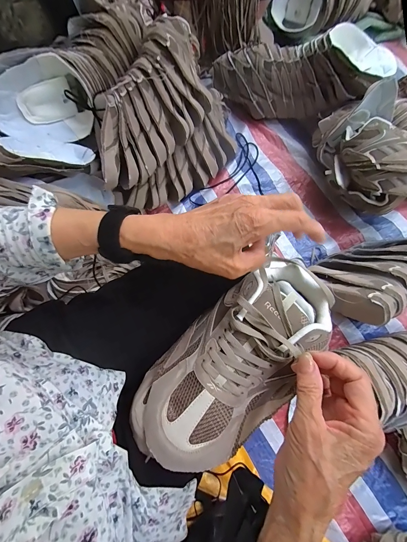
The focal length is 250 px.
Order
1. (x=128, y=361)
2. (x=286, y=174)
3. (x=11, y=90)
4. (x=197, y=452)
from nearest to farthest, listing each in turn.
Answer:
(x=197, y=452), (x=128, y=361), (x=11, y=90), (x=286, y=174)

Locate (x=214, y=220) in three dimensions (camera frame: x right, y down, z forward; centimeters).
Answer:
(1.0, -4.6, 22.3)

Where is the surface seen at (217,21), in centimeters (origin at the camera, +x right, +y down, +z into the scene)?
(4.8, -88.3, 85.5)

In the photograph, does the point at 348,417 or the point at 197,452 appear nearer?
the point at 348,417

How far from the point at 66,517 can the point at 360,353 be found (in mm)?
663

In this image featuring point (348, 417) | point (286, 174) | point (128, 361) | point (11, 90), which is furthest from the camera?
point (286, 174)

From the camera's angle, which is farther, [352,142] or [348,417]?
[352,142]

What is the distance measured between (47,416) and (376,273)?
72.4 centimetres

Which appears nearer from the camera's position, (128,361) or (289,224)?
(289,224)

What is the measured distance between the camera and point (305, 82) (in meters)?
0.82

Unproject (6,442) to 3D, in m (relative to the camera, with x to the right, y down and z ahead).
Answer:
(-0.152, 0.133, 0.193)

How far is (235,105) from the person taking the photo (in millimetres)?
907

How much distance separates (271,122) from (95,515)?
1097mm

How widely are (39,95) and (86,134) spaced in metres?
0.13

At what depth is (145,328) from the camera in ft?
1.28

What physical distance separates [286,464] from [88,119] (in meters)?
0.85

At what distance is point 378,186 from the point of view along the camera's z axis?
637mm

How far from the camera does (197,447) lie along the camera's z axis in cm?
24.8

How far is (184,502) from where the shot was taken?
297 millimetres

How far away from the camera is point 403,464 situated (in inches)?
24.63

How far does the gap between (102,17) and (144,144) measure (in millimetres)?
353

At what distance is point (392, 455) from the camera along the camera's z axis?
65.9cm

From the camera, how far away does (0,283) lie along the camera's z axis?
0.29m
